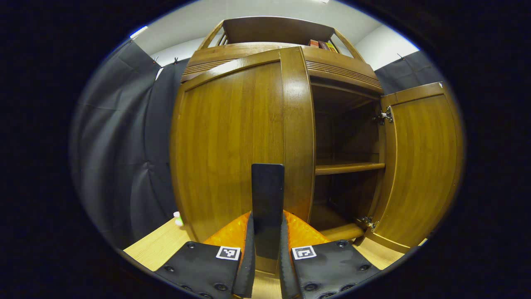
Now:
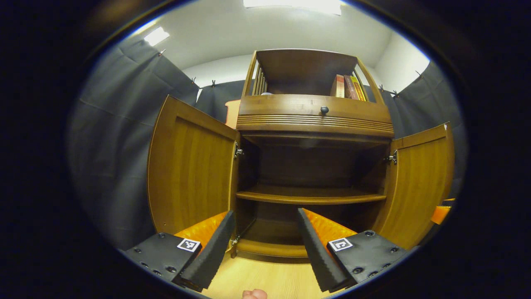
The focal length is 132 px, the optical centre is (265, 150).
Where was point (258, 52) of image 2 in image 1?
[225, 21]
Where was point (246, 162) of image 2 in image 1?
hidden
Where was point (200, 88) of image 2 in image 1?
[161, 67]
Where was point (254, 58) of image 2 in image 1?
[218, 26]
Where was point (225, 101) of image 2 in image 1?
hidden
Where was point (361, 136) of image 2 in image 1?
[346, 86]
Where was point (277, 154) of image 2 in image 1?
hidden
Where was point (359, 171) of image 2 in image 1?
[341, 140]
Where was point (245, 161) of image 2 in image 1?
hidden
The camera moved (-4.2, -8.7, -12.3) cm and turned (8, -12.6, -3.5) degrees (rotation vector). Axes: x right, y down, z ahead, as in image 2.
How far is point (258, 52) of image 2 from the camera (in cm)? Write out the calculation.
Match in image 1: (225, 21)
Lens distortion: too large to triangulate
Depth ≈ 58.4 cm
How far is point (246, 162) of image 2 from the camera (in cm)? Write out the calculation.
Match in image 1: hidden, so can't triangulate
Depth ≈ 49.5 cm
